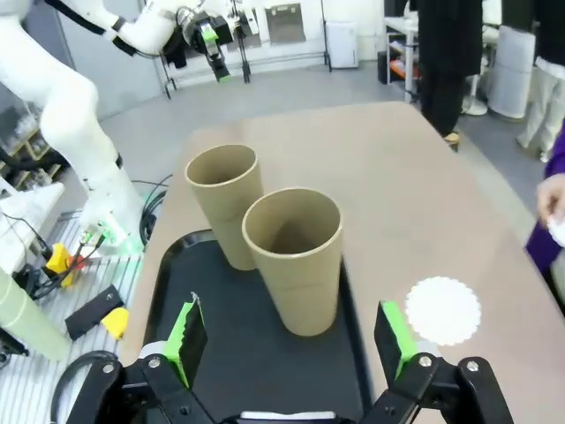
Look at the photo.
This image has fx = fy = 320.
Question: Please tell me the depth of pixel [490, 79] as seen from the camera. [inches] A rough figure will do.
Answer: Roughly 90 in.

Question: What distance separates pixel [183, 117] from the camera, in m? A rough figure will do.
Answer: Roughly 3.08 m.

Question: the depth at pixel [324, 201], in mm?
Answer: Roughly 286 mm.

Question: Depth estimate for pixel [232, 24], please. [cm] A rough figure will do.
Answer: Roughly 57 cm.

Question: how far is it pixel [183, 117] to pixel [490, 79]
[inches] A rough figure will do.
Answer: Roughly 119 in.

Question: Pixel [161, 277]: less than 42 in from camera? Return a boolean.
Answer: True

